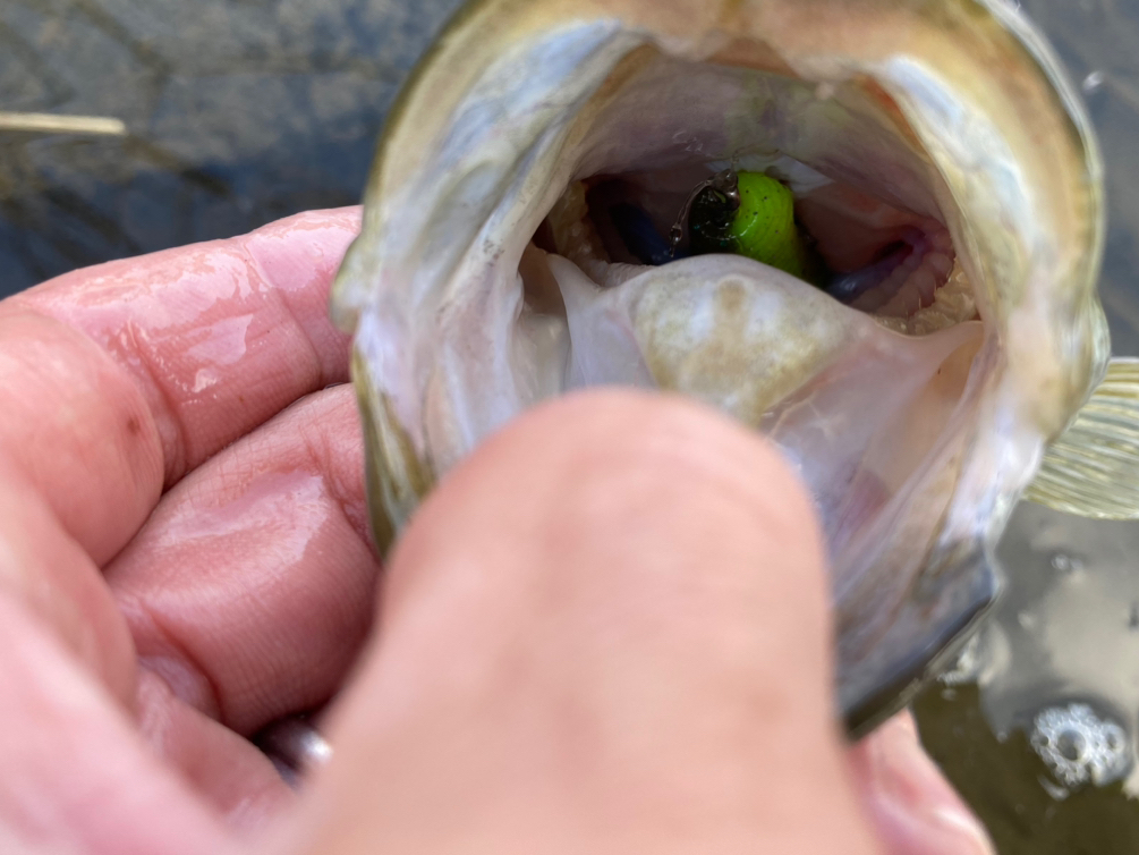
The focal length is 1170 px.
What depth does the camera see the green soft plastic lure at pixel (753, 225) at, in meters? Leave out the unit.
0.094

